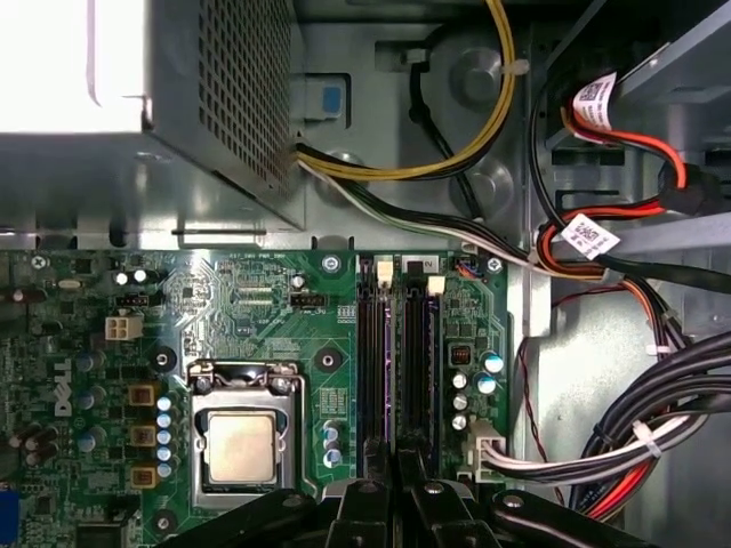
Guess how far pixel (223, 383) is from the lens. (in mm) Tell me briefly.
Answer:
In camera coordinates, pixel (223, 383) has a depth of 200 millimeters.
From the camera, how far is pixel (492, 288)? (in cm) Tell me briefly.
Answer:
In camera coordinates, pixel (492, 288) has a depth of 20.2 centimeters.
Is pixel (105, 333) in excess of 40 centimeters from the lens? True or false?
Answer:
false
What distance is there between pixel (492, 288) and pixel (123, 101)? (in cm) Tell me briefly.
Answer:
The real-world distance between pixel (492, 288) and pixel (123, 101) is approximately 17.0 centimeters.
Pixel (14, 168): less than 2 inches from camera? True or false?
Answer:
false
